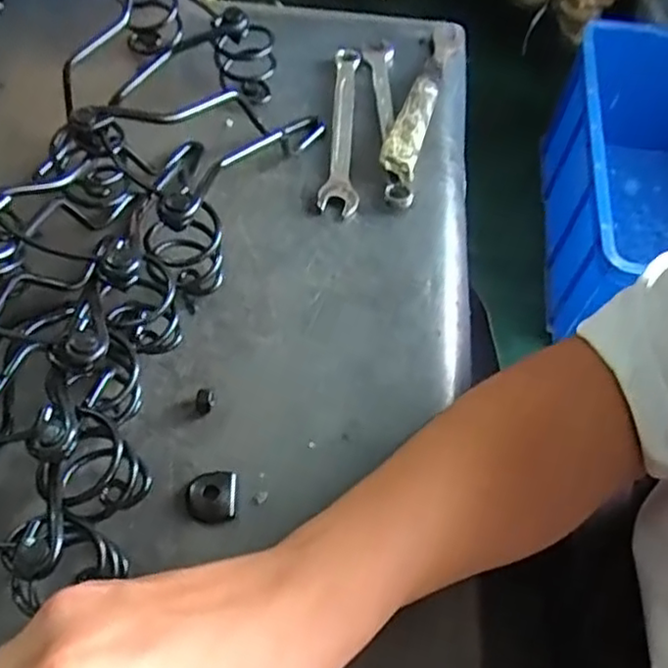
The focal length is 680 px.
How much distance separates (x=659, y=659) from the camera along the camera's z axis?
1.383 feet

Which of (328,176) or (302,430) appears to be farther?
(328,176)

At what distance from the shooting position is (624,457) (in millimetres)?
370

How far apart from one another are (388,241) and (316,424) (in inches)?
5.37

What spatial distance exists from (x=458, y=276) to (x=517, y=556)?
0.602ft

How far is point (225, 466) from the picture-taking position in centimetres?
37.0

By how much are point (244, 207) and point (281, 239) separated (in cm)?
3.4

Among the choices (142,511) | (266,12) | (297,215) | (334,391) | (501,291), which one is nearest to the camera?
(142,511)

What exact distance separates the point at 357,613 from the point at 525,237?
1.288 m

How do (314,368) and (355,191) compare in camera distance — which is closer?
(314,368)

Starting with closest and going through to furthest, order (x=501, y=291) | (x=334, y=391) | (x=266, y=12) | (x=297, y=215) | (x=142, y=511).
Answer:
(x=142, y=511) → (x=334, y=391) → (x=297, y=215) → (x=266, y=12) → (x=501, y=291)

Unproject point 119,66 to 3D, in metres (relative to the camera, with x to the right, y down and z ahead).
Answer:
(-0.166, -0.207, 0.528)

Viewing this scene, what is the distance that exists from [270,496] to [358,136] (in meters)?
0.262

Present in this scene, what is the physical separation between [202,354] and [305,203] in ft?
0.427

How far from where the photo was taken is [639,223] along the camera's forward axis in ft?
4.454

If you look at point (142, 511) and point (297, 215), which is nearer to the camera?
point (142, 511)

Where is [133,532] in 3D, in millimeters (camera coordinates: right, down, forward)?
(-103, 102, 352)

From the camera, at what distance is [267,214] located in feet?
1.499

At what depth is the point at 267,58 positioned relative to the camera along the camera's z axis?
0.503m

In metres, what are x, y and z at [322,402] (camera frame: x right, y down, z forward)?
(-0.006, 0.039, 0.392)

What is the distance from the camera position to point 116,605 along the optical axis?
22.5 cm

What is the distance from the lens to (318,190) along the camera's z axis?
0.465 m

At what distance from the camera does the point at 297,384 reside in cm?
39.7
